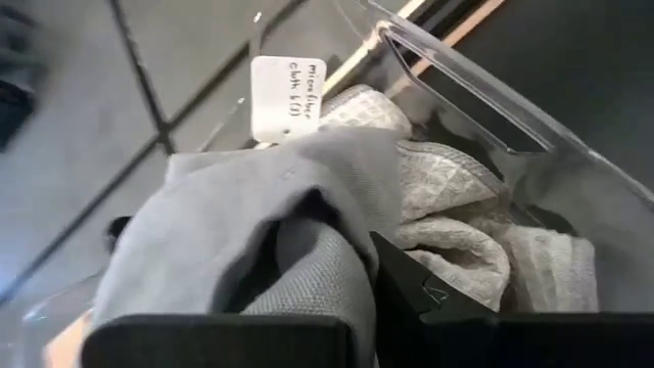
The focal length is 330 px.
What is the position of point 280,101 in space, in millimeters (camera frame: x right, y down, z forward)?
(-24, -41, 158)

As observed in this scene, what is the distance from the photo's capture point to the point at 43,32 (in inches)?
95.07

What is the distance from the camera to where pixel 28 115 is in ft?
7.32

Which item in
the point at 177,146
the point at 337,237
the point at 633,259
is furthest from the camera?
the point at 177,146

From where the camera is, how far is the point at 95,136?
1887 millimetres

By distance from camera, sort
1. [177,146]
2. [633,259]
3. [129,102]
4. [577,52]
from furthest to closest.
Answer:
1. [129,102]
2. [177,146]
3. [577,52]
4. [633,259]

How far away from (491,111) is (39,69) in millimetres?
3124

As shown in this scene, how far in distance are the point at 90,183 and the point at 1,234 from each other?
953mm

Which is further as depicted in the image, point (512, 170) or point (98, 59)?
point (98, 59)

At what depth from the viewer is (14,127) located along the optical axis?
2260 mm

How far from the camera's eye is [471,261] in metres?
0.13

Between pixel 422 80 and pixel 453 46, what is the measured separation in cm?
2.7

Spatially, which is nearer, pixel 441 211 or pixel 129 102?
pixel 441 211

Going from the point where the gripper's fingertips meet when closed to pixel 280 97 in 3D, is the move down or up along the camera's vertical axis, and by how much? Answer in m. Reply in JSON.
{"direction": "up", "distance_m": 0.061}

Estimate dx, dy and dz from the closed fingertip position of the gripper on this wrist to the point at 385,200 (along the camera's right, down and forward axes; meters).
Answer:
(0.011, -0.014, 0.014)

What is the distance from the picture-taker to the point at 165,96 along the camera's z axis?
1667 millimetres

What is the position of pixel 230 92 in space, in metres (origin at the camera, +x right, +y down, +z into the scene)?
(-0.442, -0.420, 1.466)

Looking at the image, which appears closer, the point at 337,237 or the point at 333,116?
the point at 337,237

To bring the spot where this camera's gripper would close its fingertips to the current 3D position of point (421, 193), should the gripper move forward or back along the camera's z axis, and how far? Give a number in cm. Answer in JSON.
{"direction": "forward", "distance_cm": 3.6}

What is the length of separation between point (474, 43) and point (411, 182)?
0.12 m

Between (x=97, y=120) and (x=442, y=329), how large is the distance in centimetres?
234.0

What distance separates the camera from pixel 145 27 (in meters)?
1.86

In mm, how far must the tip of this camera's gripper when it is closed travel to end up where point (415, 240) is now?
31

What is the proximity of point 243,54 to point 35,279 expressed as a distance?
179.1 cm

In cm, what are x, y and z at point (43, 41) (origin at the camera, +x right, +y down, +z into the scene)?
(-208.7, -106.1, 238.8)

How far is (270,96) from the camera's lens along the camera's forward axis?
0.16 m

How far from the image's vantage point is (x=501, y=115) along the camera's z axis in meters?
0.19
